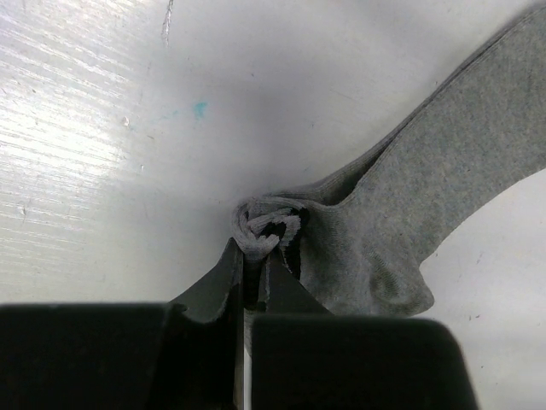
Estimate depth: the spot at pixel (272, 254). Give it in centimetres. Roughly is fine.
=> 12
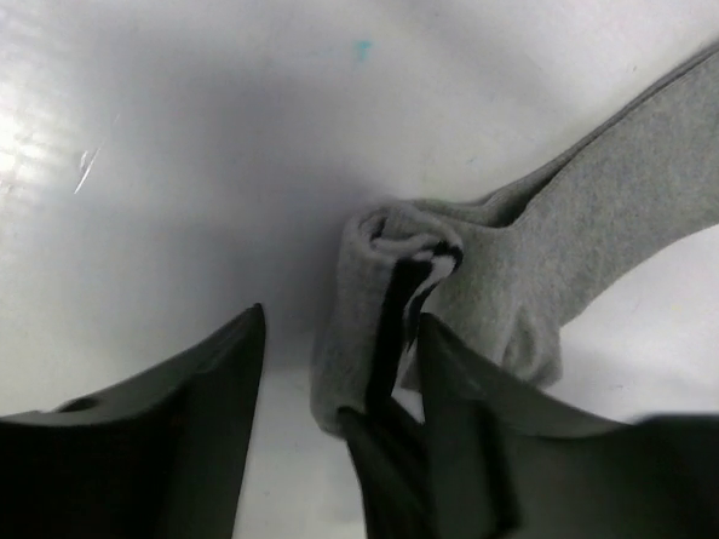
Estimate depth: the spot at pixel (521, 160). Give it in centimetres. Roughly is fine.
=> 17
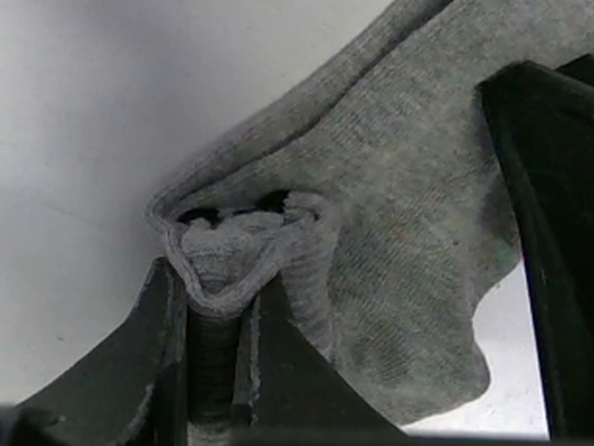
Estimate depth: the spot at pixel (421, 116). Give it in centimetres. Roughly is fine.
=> 16
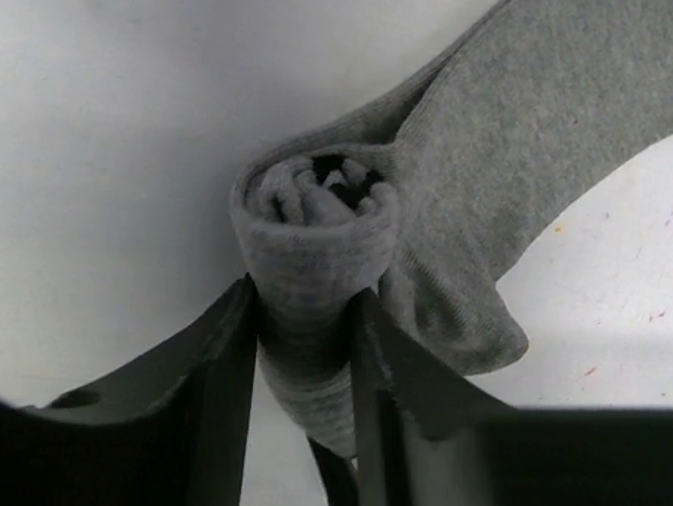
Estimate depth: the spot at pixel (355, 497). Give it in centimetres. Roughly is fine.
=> 16
